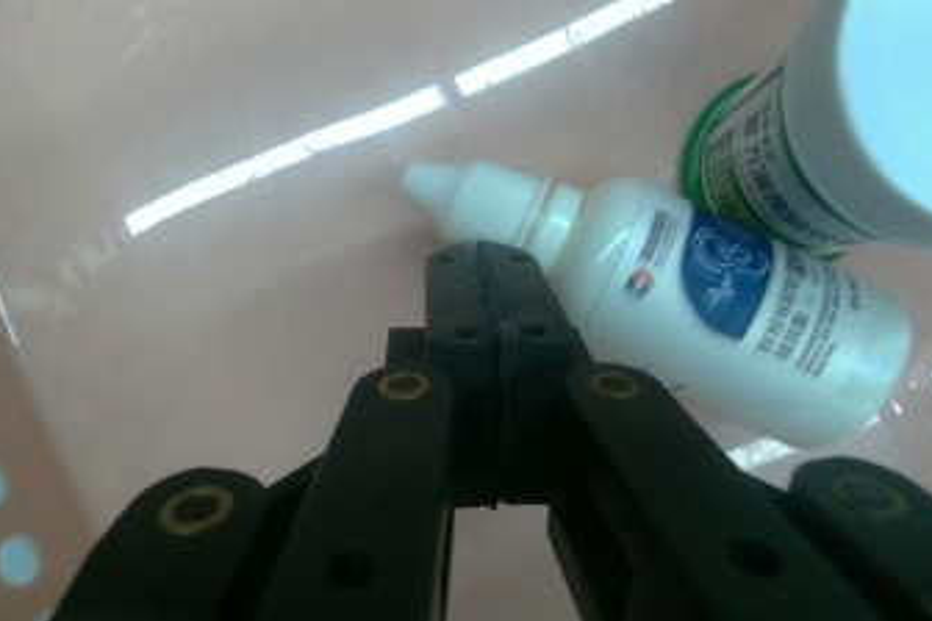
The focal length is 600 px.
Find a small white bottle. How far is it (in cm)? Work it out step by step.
Position in the image: (703, 303)
Edge pixels: (405, 174), (892, 390)
Size in the image = sqrt((892 - 405)^2 + (390 - 174)^2) = 533 px
True size: about 8.4 cm
Depth = focal length * true size / size in the image = 600 * 8.4 / 533 = 9.5 cm
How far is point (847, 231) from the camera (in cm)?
8.6
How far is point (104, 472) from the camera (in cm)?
12.5
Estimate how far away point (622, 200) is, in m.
0.09
